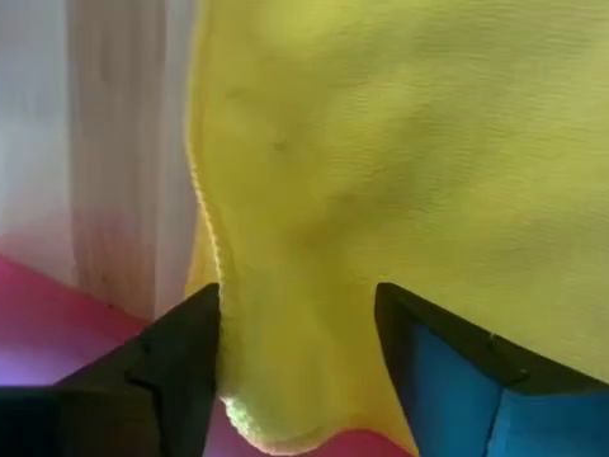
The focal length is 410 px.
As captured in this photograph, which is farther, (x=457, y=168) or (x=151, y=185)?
(x=151, y=185)

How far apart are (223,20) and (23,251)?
0.455ft

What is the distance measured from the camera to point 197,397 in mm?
75

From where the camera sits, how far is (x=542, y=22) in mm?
107

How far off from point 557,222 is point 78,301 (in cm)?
17.4

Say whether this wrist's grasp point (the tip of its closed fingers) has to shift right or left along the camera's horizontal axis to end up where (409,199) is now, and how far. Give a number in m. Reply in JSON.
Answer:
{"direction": "right", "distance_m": 0.030}

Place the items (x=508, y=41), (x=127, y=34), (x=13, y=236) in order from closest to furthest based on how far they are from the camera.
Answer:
1. (x=508, y=41)
2. (x=127, y=34)
3. (x=13, y=236)

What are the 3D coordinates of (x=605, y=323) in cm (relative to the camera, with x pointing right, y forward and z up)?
(8.1, 11.8, -2.6)

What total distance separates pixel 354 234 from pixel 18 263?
159 millimetres

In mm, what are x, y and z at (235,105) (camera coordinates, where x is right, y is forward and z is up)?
(-22, 128, 38)

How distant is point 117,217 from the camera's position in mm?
158

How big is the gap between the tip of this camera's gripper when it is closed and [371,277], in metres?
0.030

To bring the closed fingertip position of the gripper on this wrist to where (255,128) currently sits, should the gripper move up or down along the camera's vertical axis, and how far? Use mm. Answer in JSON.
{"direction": "up", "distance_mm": 51}

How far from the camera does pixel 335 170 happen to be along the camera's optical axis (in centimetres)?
12.7

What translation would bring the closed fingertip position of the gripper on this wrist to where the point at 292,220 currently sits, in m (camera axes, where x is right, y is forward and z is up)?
(-0.005, 0.019, 0.023)

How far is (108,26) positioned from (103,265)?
93 mm

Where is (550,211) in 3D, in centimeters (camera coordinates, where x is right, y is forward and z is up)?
(6.5, 11.4, 0.5)

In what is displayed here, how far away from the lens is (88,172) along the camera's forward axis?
0.517 feet

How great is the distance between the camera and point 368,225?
129mm

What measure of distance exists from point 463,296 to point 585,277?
3.1 cm

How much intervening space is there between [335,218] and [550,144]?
0.060 meters

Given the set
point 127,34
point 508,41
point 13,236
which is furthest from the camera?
point 13,236

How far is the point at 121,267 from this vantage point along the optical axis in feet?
0.535

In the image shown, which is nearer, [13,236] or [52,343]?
[52,343]

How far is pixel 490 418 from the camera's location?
0.209ft

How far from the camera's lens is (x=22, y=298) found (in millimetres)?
159

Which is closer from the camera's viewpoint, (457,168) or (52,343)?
(457,168)
